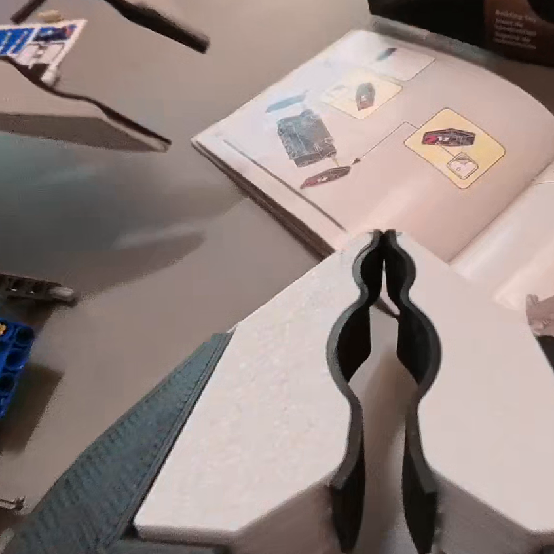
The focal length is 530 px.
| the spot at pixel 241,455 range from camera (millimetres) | 75 |
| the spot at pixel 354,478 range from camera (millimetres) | 72 |
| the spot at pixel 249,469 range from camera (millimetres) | 73 |
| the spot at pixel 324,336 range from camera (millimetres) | 94 |
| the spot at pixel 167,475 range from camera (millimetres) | 74 |
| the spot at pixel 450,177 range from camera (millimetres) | 191 |
